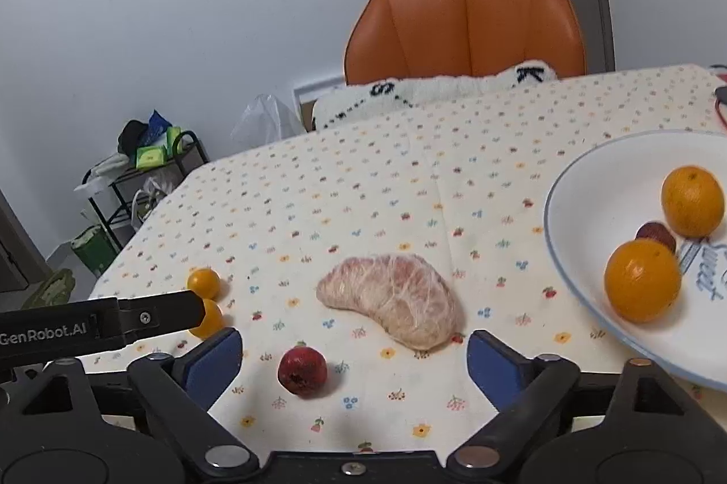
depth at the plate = 23 centimetres.
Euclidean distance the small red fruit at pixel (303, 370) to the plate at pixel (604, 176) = 21 centimetres.
